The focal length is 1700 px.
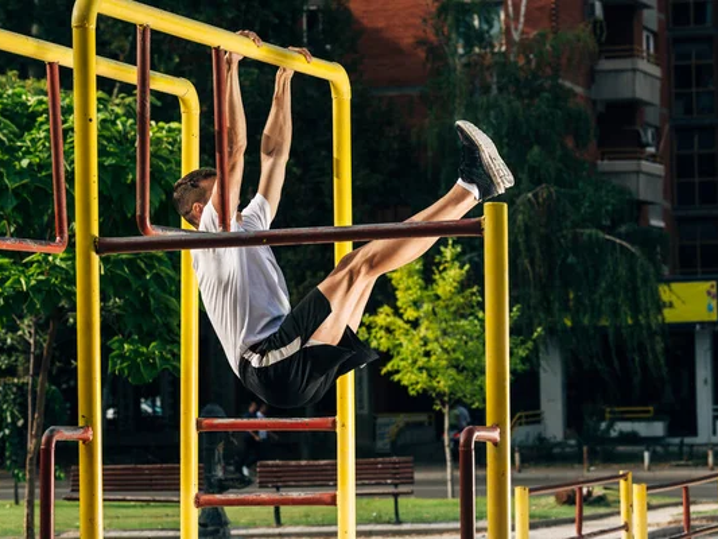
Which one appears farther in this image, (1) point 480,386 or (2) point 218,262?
(1) point 480,386

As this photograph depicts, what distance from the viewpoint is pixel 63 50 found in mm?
7026

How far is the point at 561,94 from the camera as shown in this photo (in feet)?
131

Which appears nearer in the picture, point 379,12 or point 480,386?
point 480,386

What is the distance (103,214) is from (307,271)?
21.3m

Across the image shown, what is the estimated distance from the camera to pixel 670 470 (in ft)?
119

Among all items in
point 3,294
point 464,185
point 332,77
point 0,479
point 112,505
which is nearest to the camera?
point 464,185

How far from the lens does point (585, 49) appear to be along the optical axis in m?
40.1

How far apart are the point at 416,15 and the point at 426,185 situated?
553cm

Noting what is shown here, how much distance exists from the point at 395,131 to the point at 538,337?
7757mm

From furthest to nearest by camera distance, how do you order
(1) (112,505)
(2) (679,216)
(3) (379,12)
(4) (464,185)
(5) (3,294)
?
(2) (679,216)
(3) (379,12)
(1) (112,505)
(5) (3,294)
(4) (464,185)

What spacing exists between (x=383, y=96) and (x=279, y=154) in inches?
1490

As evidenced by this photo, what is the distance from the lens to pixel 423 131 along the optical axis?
4074 centimetres

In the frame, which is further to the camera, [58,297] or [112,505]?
[112,505]

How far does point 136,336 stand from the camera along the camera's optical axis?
18.8 meters

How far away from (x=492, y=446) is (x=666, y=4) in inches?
1958

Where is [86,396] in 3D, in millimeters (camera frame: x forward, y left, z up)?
(5961, 953, -446)

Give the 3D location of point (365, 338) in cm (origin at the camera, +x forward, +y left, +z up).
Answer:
(3397, -13, -139)

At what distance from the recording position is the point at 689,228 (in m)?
54.9

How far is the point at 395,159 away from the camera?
4271 cm

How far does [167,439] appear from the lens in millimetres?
44105

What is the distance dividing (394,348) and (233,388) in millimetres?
11851

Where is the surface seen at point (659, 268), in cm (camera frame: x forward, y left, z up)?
(3876, -686, 2)
